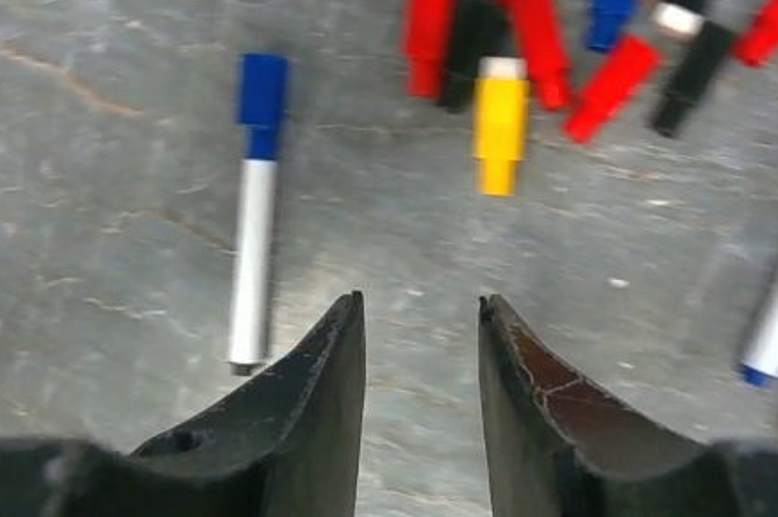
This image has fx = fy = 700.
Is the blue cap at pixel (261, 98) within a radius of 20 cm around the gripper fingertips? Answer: Yes
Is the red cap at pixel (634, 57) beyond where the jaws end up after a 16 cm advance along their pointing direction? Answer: No
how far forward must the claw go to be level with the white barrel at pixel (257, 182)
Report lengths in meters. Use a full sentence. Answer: Along where the gripper points, the separation between its tips and the white barrel at pixel (257, 182) is 0.073 m.
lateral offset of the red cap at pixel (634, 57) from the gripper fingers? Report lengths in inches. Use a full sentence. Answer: Centering the tool tip on the red cap at pixel (634, 57) calls for a sideways translation of 2.4 in right.
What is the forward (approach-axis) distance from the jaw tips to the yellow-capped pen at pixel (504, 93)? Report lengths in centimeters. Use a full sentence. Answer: Looking down the gripper's axis, the fingertips are behind the yellow-capped pen at pixel (504, 93) by 8.2 cm.
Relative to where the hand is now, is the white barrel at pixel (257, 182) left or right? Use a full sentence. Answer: The lateral correction needed for the white barrel at pixel (257, 182) is to the left.
